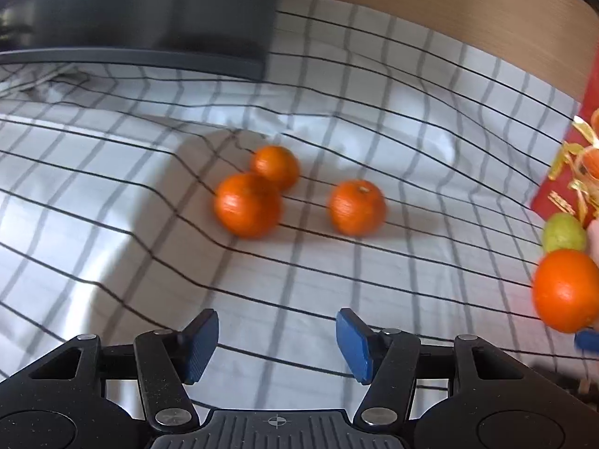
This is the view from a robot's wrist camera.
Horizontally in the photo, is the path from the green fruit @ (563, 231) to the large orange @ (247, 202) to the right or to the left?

Left.

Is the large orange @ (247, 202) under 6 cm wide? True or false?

True.

